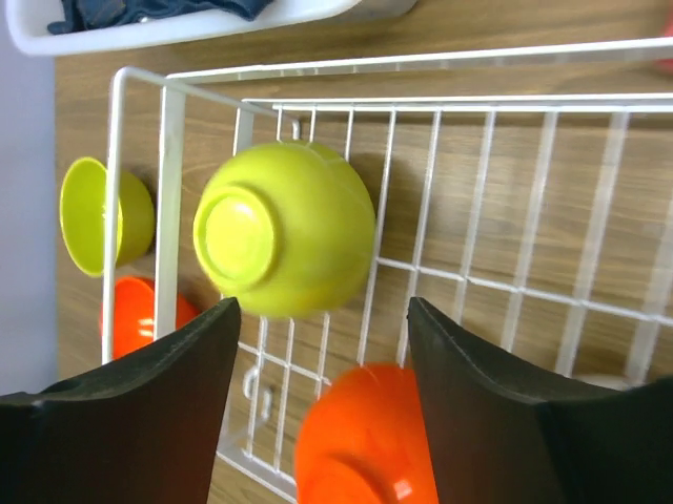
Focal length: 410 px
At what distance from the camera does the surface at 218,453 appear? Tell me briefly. 309mm.
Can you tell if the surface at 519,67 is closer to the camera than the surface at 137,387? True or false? false
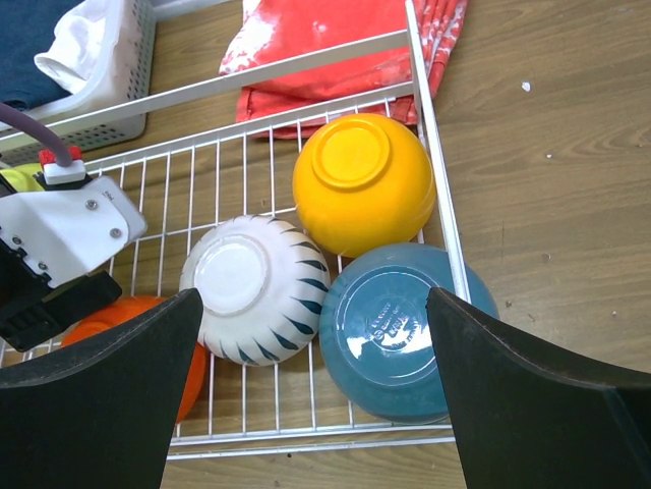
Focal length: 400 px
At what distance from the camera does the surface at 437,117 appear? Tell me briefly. 373mm.
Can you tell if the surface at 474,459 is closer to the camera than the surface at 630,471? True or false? false
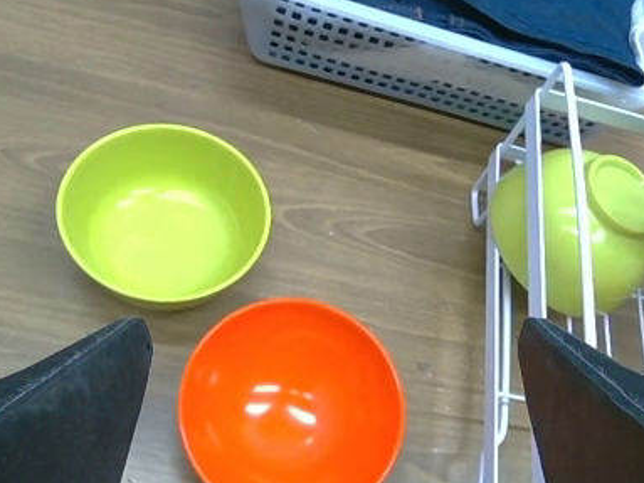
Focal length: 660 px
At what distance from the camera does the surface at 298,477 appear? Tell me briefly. 331mm.
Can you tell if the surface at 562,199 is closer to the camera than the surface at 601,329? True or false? true
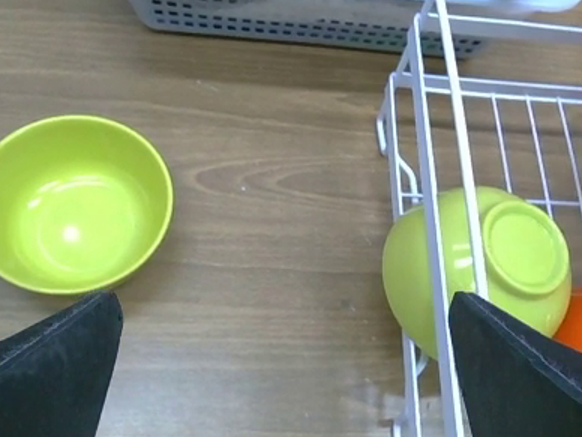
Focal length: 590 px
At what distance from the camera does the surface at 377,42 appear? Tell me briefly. 458mm.
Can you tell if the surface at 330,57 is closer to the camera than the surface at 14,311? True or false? false
